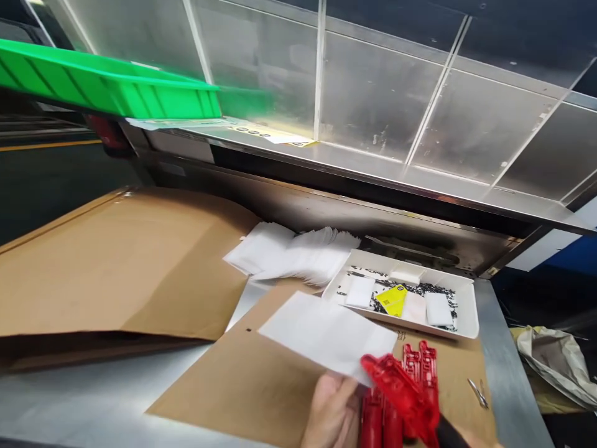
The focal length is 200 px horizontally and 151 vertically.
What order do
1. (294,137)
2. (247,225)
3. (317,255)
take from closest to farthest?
(294,137), (317,255), (247,225)

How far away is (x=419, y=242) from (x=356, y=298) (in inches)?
11.07

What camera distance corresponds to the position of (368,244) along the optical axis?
653 millimetres

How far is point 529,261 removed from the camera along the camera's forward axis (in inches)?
16.91

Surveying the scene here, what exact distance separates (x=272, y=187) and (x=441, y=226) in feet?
1.75

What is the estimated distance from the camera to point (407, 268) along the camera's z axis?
537 mm

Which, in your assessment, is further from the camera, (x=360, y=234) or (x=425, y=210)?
(x=360, y=234)

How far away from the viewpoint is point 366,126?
41.1cm

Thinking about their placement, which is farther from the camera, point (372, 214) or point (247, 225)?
point (247, 225)

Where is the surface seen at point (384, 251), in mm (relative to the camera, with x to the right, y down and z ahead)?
(244, 114, 595)

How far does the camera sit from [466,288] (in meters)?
0.45

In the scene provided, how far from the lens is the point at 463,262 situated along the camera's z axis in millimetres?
584

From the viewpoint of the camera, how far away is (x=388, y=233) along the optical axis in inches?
23.59

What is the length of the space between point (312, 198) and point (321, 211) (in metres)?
0.06

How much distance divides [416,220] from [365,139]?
32.0 cm

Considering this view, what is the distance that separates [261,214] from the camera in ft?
2.64

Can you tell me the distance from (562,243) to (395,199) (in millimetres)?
555

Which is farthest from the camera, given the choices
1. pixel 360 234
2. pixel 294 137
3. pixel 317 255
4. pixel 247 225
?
pixel 247 225

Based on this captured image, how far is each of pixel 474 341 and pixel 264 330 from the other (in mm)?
482

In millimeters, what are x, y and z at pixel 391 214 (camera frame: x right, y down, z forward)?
(255, -39, 566)

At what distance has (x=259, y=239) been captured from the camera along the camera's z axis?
715mm

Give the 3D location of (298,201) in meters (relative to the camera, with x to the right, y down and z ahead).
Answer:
(0.002, -0.092, 0.693)
